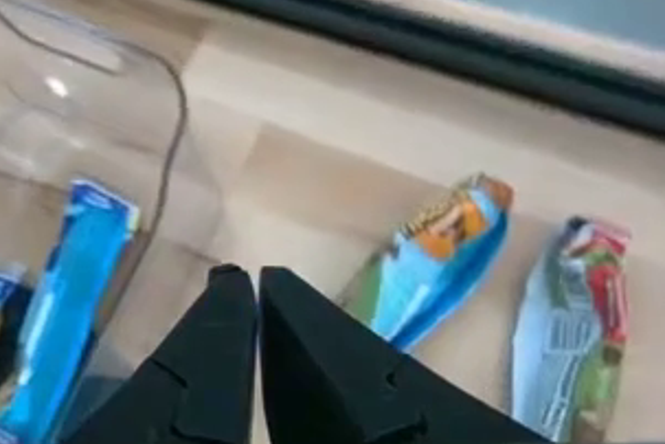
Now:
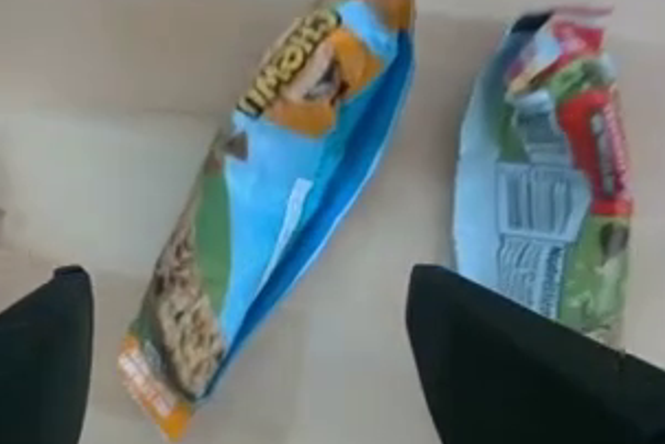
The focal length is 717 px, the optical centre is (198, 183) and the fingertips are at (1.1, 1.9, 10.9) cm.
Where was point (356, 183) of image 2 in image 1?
[458, 298]
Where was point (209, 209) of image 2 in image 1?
[367, 284]
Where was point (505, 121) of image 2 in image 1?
[556, 280]
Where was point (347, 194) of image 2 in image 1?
[451, 303]
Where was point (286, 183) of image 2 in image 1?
[414, 285]
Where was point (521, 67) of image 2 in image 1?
[569, 244]
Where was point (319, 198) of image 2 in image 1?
[432, 301]
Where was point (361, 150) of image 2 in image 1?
[464, 279]
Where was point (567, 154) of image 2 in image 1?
[590, 302]
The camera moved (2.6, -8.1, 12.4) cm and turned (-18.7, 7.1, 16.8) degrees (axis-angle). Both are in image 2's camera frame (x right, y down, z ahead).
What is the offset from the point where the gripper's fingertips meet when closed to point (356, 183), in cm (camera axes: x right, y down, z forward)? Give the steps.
Match in image 1: (458, 298)
Lens distortion: small
With the camera's turn undone = (458, 298) rotated by (18.7, -7.1, -16.8) degrees = (353, -1)
Parallax in y = -1 − 183 = -184 px
Pixels from centre = -1 − 183 = -184 px
Depth = (focal length × move down − pixels from centre × move ahead) ÷ parallax = (717 × (-8.1) − (-184) × 12.4) ÷ (-184) = (-5807.7 − (-2281.6)) ÷ (-184) = -3526.1 ÷ (-184) = 19.2 cm
Right of the camera = (x − centre x) × depth ÷ focal length = (356 − 198) × 19.2 ÷ 717 = 4.2 cm
Down from the camera = (y − centre y) × depth ÷ focal length = (183 − 183) × 19.2 ÷ 717 = 0.0 cm
Offset = (right, down, depth) − fingertips = (4.2, 0.0, 19.2) − (1.1, 1.9, 10.9) = (3.1, -1.9, 8.3) cm
Between the fingers? no
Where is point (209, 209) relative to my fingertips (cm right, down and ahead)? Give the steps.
Match in image 1: (367, 284)
Lens distortion: small
With the camera's turn undone = (367, 284) rotated by (18.7, -7.1, -16.8) degrees = (265, 11)
Parallax in y = 11 − 209 = -198 px
Pixels from centre = 11 − 183 = -172 px
Depth = (focal length × move down − pixels from centre × move ahead) ÷ parallax = (717 × (-8.1) − (-172) × 12.4) ÷ (-198) = (-5807.7 − (-2132.8)) ÷ (-198) = -3674.9 ÷ (-198) = 18.6 cm
Right of the camera = (x − centre x) × depth ÷ focal length = (209 − 198) × 18.6 ÷ 717 = 0.3 cm
Down from the camera = (y − centre y) × depth ÷ focal length = (209 − 183) × 18.6 ÷ 717 = 0.7 cm
Offset = (right, down, depth) − fingertips = (0.3, 0.7, 18.6) − (1.1, 1.9, 10.9) = (-0.8, -1.2, 7.7) cm
Between the fingers? no
